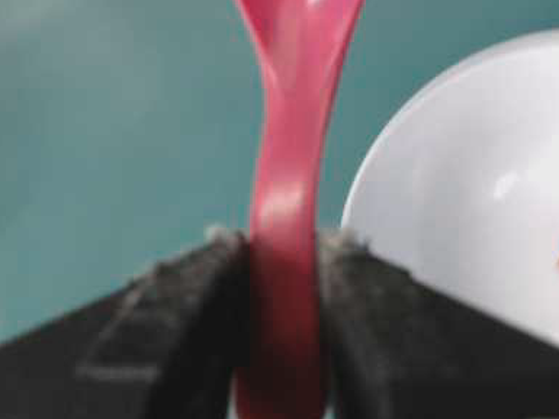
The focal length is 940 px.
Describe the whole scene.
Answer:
Blurry dark gripper fingers at the bottom close around a glossy pinkish-red object that looks like a utensil, which widens toward the top. A shiny white round dish is partly visible on the right, with a bit of orange at the photo's edge. The surface behind them is a plain blue-green.
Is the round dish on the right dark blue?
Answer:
No, it's white.
If you measured from the camera, how much farther would pixel x=193, y=186 be than the glossy pink spoon @ x=295, y=147? Round it.
Answer:
36 centimetres.
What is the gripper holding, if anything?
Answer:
A glossy pinkish-red utensil handle.
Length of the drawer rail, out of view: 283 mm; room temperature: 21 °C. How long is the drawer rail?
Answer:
The drawer rail is 283 mm long.
